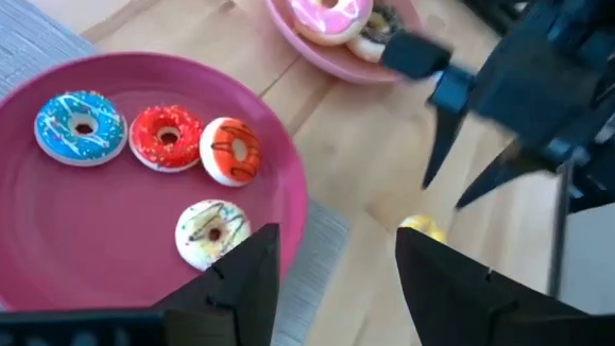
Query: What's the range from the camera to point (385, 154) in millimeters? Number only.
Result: 361
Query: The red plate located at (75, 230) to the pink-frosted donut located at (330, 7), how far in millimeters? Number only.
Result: 275
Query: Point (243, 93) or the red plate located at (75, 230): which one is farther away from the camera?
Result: point (243, 93)
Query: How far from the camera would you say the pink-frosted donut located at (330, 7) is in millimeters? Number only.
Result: 325
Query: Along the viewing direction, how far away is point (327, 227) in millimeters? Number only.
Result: 295
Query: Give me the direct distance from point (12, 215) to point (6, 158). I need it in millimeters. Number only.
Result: 33
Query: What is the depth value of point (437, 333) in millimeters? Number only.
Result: 80
